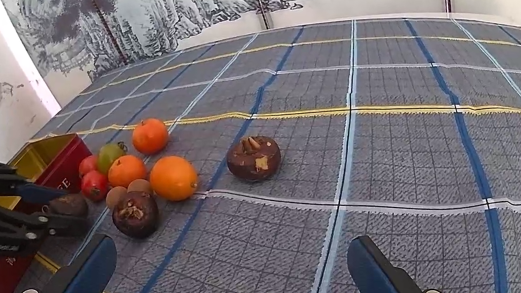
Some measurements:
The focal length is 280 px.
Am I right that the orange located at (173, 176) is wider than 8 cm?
No

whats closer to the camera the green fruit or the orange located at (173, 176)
The orange

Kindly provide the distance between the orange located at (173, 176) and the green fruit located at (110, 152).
10.5 cm

